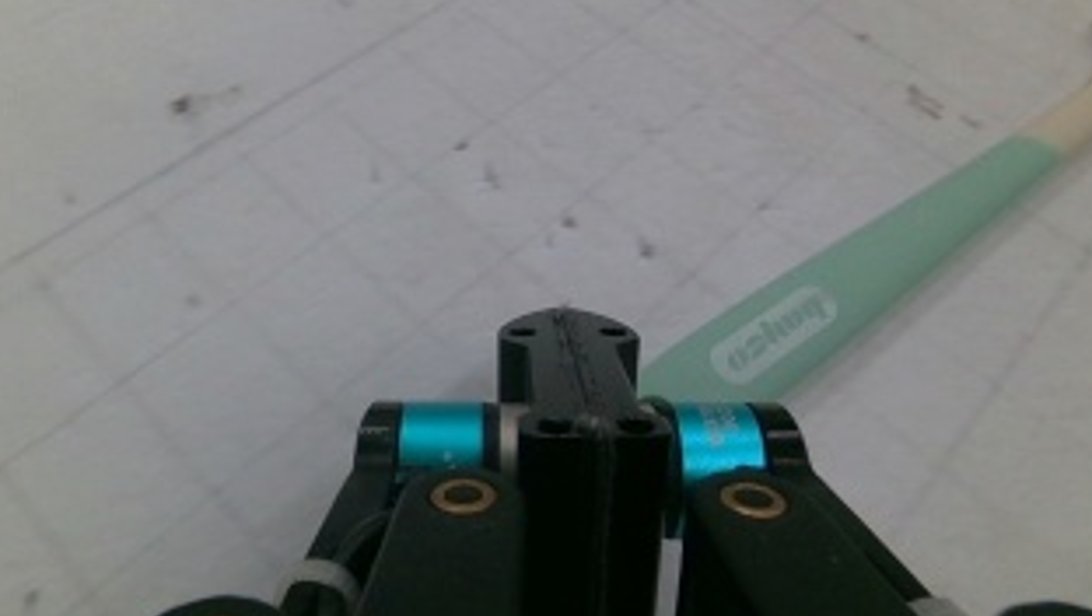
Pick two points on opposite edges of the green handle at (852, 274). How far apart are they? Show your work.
Actual span ≈ 1.4 cm
Endpoints: (834, 245), (877, 313)
Apparent span = √((877 - 834)² + (313 - 245)²) = 80 px
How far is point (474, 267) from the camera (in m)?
0.126
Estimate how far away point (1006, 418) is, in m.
0.117
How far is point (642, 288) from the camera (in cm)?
12.5
